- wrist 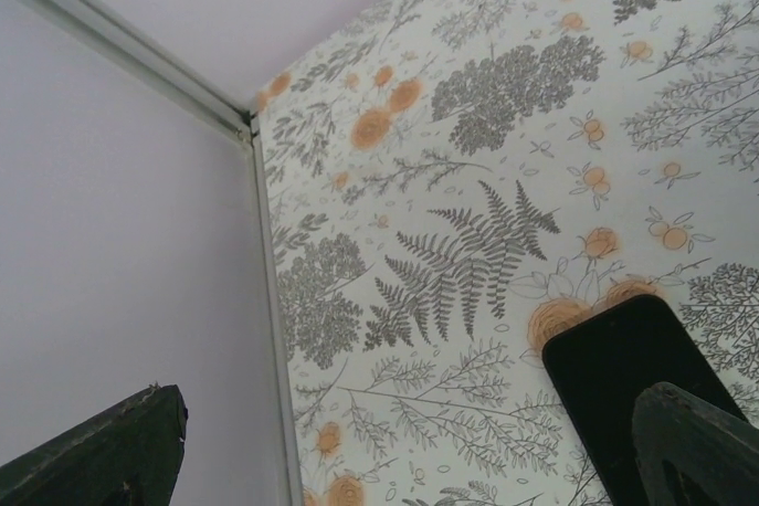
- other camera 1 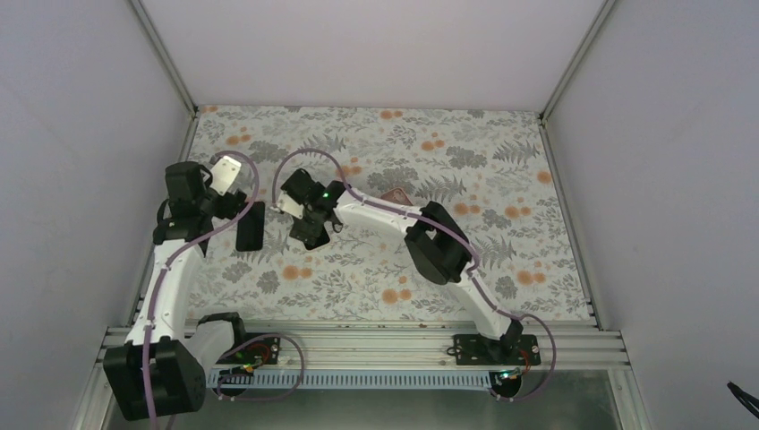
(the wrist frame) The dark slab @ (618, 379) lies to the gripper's right.
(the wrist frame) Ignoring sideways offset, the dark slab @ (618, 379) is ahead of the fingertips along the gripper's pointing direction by 0.119 m.
